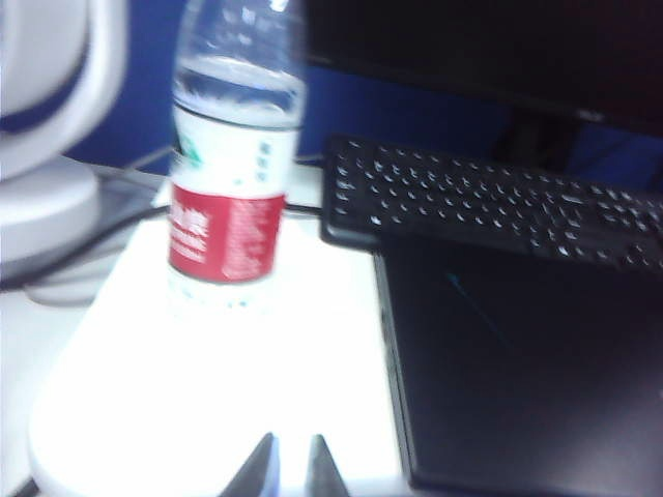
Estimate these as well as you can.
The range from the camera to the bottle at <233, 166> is 232 mm.
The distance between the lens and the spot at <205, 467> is 201 mm.
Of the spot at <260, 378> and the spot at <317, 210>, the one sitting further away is the spot at <317, 210>.
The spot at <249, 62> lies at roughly 217 mm from the camera.
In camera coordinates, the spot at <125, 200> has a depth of 499 mm.
